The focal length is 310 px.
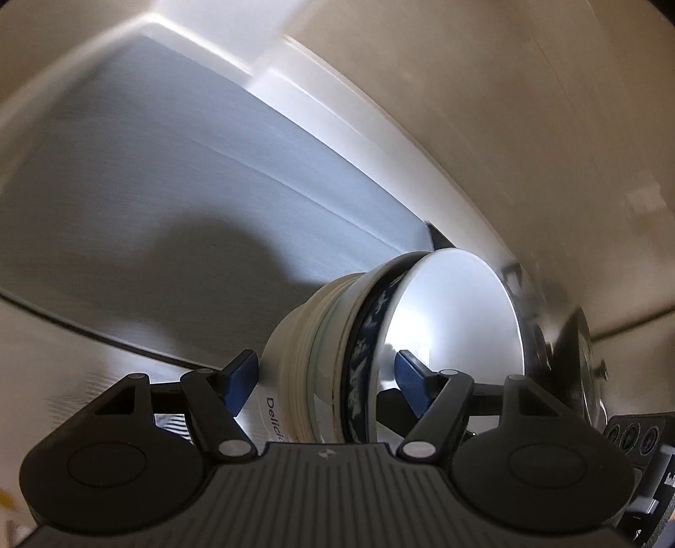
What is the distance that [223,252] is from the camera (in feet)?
0.860

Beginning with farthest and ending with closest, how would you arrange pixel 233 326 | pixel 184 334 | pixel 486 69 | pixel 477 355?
pixel 486 69, pixel 233 326, pixel 184 334, pixel 477 355

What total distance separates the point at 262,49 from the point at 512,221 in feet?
2.071

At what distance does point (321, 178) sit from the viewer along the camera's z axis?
14.50 inches

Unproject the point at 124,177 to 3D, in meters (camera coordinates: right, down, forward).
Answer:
(-0.169, -0.091, 0.214)

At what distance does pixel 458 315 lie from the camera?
180mm

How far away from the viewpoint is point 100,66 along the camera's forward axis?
17.8 cm

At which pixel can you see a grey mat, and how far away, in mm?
(169, 190), 241 mm

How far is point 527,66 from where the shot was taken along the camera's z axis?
332 mm

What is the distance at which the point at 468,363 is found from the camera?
0.182 meters

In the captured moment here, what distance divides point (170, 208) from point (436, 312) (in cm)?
22.0

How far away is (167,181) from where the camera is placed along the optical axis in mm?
242

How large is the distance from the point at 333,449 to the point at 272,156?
32.7cm

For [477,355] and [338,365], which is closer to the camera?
[338,365]

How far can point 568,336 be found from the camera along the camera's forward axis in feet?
2.060

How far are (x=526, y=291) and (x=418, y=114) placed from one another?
0.581m

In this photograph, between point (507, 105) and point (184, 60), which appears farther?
point (507, 105)

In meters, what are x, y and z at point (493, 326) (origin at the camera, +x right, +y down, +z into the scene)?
(0.100, 0.024, 0.172)
